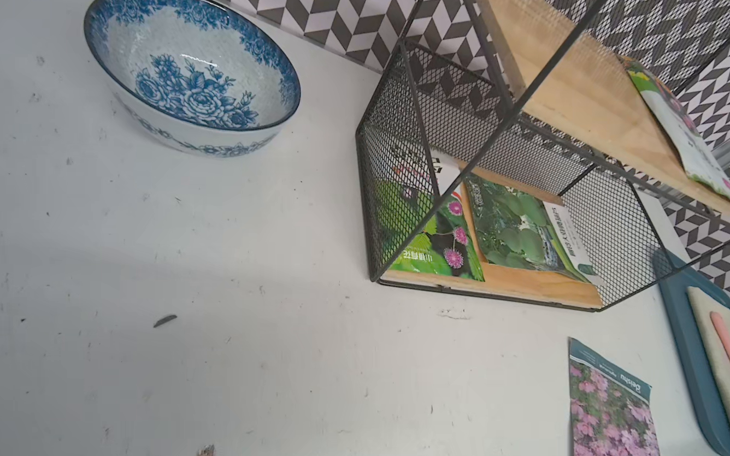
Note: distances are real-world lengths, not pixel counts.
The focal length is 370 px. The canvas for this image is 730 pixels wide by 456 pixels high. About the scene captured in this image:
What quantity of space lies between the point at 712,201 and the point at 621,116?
97mm

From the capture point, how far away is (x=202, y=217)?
255mm

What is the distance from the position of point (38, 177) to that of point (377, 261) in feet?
0.704

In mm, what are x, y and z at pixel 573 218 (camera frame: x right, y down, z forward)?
(283, -10, 484)

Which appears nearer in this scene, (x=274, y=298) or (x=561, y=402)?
(x=274, y=298)

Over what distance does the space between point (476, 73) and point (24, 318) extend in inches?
19.66

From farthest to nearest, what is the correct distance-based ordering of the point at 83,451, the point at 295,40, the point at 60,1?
1. the point at 295,40
2. the point at 60,1
3. the point at 83,451

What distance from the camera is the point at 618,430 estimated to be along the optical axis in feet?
1.099

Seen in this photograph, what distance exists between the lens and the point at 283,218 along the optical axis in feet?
0.936

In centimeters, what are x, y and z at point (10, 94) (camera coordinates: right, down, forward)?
(-21.4, -7.4, 24.1)

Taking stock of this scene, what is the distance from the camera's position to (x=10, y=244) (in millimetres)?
199

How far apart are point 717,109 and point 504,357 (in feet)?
2.098

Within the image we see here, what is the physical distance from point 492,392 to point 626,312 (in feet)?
0.954

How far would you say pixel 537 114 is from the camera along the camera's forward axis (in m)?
0.198

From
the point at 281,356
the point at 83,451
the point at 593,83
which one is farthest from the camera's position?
the point at 593,83

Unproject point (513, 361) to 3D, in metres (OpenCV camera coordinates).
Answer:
(0.137, 0.115, 0.321)

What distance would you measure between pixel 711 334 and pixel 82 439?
725mm

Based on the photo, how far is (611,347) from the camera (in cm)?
40.3

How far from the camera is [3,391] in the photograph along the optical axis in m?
0.168

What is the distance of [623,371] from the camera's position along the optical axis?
1.278ft

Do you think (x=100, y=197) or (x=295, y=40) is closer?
(x=100, y=197)

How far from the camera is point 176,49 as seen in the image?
27.9cm

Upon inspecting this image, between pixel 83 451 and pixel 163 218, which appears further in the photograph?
pixel 163 218
